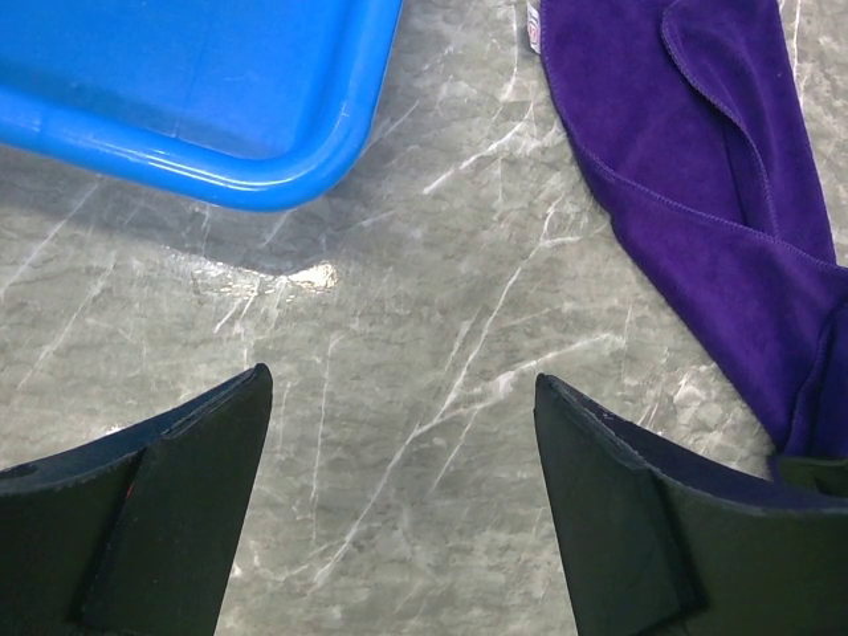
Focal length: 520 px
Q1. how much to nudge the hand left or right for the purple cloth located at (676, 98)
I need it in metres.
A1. right by 0.180 m

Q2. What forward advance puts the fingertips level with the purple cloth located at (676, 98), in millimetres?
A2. 270 mm

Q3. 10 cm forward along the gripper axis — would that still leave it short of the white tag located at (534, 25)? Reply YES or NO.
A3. YES

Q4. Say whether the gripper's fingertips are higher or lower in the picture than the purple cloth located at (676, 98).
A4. lower

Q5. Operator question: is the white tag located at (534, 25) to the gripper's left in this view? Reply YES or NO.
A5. NO

